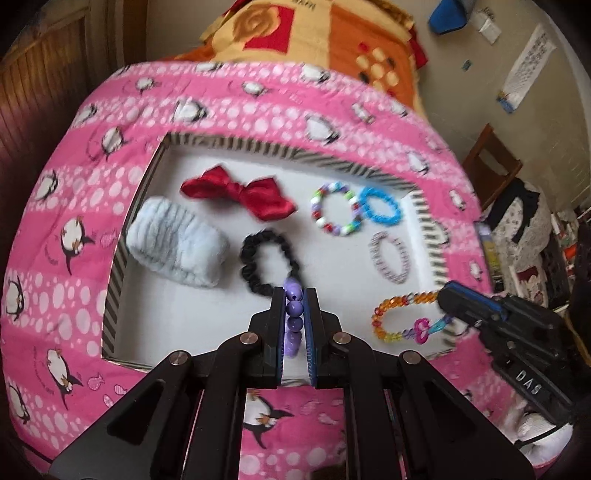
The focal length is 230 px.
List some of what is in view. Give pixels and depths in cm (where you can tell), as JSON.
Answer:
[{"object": "red bow", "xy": [240, 194], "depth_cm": 20.1}, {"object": "purple bead bracelet", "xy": [294, 319]}, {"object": "blue bracelet", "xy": [382, 205]}, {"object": "mixed bead bracelet", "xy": [334, 214]}, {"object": "multicolour crystal bracelet", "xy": [399, 317]}, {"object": "pale blue fuzzy band", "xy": [177, 245]}]

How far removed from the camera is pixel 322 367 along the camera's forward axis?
68 mm

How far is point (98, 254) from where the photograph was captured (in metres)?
0.157

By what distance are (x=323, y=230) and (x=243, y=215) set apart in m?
0.085

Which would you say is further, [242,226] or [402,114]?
[402,114]

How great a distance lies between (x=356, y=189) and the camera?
11.14 inches

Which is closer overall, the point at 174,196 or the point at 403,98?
the point at 174,196

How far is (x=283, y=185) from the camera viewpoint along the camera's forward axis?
9.91 inches

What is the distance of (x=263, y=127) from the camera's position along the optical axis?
0.280 meters

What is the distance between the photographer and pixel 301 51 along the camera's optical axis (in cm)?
32.8

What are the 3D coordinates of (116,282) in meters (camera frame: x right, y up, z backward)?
(-0.135, -0.031, -0.135)

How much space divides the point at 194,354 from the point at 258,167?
0.205 metres

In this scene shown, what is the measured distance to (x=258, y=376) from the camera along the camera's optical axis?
2.60 inches

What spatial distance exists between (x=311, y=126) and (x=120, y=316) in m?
0.326

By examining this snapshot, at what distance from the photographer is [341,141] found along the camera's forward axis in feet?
1.025

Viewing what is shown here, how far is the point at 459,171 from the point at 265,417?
57.2cm

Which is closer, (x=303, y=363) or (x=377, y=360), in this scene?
(x=377, y=360)

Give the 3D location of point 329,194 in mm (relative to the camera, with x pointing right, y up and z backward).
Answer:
(44, 58, -266)
